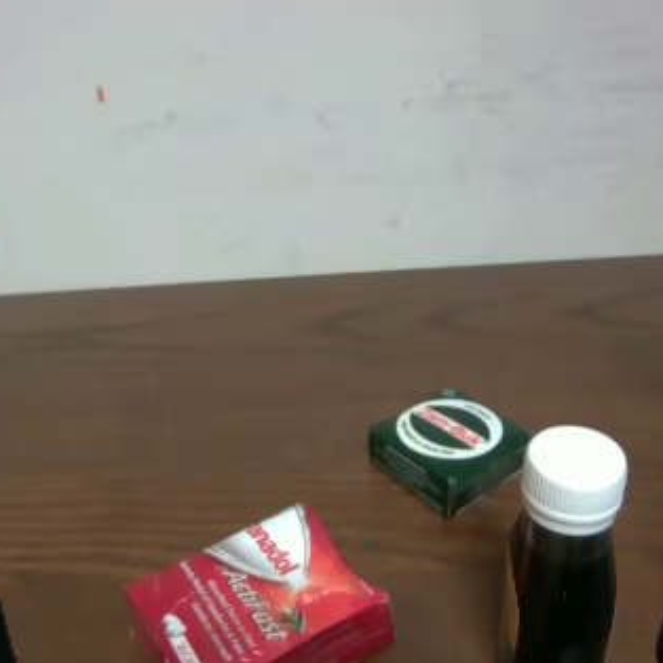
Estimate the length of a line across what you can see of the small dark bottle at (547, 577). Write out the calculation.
Physical size ≈ 3.4 cm
Opposite edges: (506, 574), (613, 583)
Size in pixels = √((613 − 506)² + (583 − 574)²) = 107 px
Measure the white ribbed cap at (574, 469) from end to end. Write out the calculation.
Physical size ≈ 3.4 cm
Opposite edges: (574, 427), (574, 535)
Size in pixels = 535 − 427 = 108 px
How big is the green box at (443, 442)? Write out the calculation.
Physical size ≈ 6.4 cm
Opposite edges: (402, 412), (497, 482)
Size in pixels = √((497 − 402)² + (482 − 412)²) = 118 px
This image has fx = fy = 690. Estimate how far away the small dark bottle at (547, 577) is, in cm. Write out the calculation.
Distance from the camera = focal length × physical size ÷ size in pixels = 690 × 3.4 ÷ 107 = 21.9 cm
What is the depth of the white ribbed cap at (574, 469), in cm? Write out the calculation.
Distance from the camera = focal length × physical size ÷ size in pixels = 690 × 3.4 ÷ 108 = 21.7 cm
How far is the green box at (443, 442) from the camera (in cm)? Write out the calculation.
Distance from the camera = focal length × physical size ÷ size in pixels = 690 × 6.4 ÷ 118 = 37.4 cm
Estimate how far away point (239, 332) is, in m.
0.544
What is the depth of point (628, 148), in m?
0.554
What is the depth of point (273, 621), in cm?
25.9
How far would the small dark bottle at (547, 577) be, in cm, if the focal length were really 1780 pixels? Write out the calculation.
Distance from the camera = focal length × physical size ÷ size in pixels = 1780 × 3.4 ÷ 107 = 56.6 cm
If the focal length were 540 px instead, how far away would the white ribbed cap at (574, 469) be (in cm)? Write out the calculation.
Distance from the camera = focal length × physical size ÷ size in pixels = 540 × 3.4 ÷ 108 = 17.0 cm
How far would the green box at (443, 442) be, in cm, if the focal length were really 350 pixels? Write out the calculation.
Distance from the camera = focal length × physical size ÷ size in pixels = 350 × 6.4 ÷ 118 = 19.0 cm
